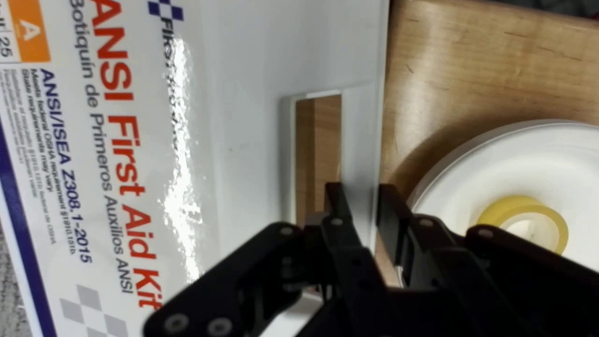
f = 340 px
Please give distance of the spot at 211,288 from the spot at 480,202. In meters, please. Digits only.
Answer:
0.170
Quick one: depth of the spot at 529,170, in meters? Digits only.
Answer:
0.194
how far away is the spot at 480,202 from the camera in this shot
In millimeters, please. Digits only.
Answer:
201
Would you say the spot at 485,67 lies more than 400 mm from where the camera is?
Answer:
No
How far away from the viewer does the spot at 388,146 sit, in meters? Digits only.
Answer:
0.206
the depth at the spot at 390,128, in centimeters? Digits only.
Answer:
20.2
